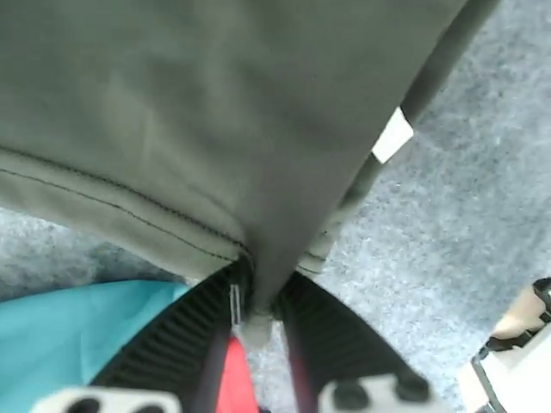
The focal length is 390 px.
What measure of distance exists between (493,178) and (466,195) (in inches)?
0.54

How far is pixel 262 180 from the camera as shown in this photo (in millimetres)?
139

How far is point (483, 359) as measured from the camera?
9.23 inches

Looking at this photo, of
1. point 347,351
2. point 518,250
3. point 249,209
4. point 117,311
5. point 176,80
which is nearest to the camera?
point 347,351

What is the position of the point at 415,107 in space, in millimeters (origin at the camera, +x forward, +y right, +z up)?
(143, 52, 37)

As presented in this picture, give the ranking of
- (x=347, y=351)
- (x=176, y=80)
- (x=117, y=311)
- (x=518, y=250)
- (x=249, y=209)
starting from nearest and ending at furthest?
1. (x=347, y=351)
2. (x=176, y=80)
3. (x=249, y=209)
4. (x=117, y=311)
5. (x=518, y=250)

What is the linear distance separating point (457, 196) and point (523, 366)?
0.387 ft

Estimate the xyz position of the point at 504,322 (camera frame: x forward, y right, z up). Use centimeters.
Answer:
(22.3, 13.1, -6.6)

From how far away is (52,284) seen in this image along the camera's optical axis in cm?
16.1

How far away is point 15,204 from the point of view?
0.135m

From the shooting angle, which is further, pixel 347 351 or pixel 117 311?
pixel 117 311

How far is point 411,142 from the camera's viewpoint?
0.516 feet

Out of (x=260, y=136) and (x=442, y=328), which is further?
(x=442, y=328)

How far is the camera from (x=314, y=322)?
10.3cm

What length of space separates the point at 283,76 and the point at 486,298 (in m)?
0.164

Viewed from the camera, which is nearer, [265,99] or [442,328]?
[265,99]

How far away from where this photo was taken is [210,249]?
147mm

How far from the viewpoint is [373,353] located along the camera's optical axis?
3.48 inches

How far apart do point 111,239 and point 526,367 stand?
0.746 feet

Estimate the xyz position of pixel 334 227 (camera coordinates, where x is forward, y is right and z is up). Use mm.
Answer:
(168, 26, -9)

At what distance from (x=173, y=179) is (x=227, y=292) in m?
0.047

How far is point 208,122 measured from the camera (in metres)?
0.129

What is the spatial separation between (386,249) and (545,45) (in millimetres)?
102
